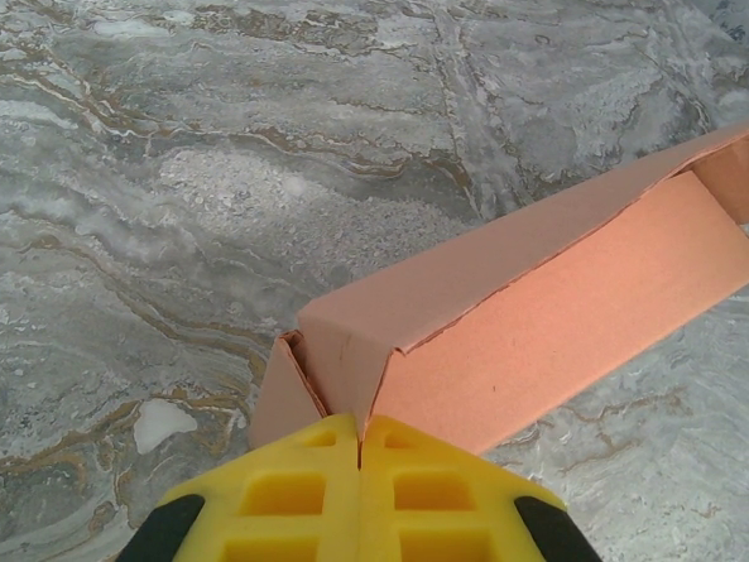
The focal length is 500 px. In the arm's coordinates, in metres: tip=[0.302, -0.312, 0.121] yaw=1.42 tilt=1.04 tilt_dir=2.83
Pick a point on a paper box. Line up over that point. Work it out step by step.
Paper box: at (469, 337)
Going straight down, the gripper lands at: (283, 507)
Error right in the image: about 0.032 m
Error up in the image: about 0.030 m
Image right, in the arm's axes = (cos(yaw), sin(yaw)) = (cos(1.42), sin(1.42)) = (0.150, 0.989)
Image up, in the arm's axes = (-sin(yaw), cos(yaw)) = (-0.989, 0.150)
Move = error right * image right + error up * image up = 0.032 * (0.150, 0.989) + 0.030 * (-0.989, 0.150) = (-0.025, 0.036) m
New position = tip + move = (0.302, -0.312) + (-0.025, 0.036) = (0.277, -0.276) m
Length of the move = sqrt((-0.025)^2 + 0.036^2) = 0.044 m
Lined up already (within 0.02 m)? 0.044 >= 0.02, so no
